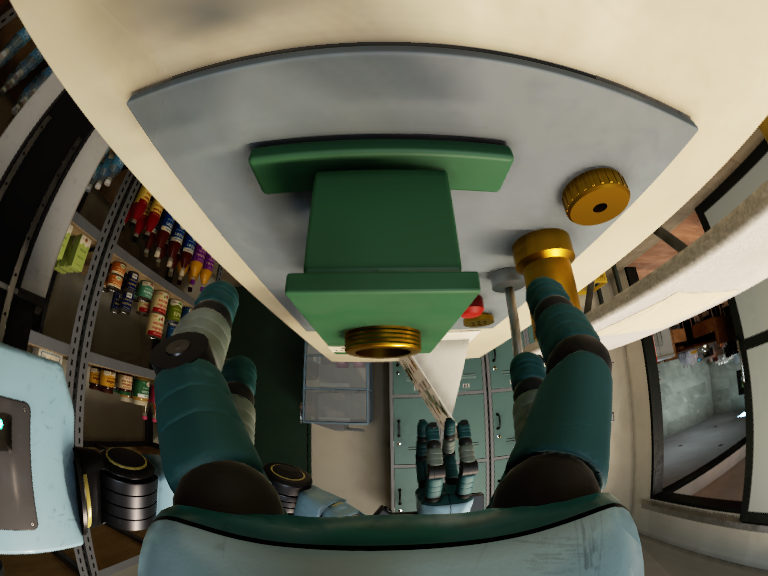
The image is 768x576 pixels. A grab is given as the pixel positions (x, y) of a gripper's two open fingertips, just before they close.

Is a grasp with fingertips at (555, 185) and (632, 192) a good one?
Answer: Yes

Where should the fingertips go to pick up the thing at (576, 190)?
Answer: [[553, 210], [635, 176]]

